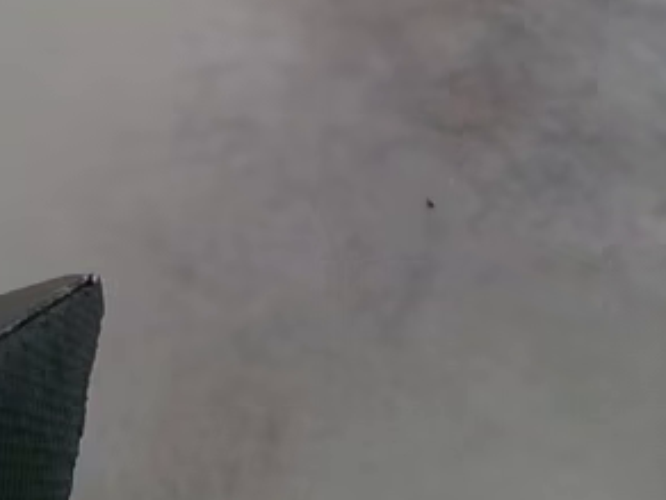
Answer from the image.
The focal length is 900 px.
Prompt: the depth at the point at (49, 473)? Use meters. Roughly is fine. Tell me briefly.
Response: Around 0.09 m.

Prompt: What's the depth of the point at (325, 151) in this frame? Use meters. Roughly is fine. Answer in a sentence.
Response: The depth is 0.27 m.

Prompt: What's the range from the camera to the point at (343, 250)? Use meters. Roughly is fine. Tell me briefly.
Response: About 0.25 m from the camera.

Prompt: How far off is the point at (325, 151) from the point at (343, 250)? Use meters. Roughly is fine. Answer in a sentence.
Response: The distance is about 0.04 m.

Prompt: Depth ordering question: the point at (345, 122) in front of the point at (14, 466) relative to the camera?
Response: no

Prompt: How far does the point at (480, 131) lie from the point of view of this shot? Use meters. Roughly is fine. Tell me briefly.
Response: 0.28 m.

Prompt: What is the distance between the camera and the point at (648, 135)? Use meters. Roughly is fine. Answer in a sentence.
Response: That's 0.29 m.

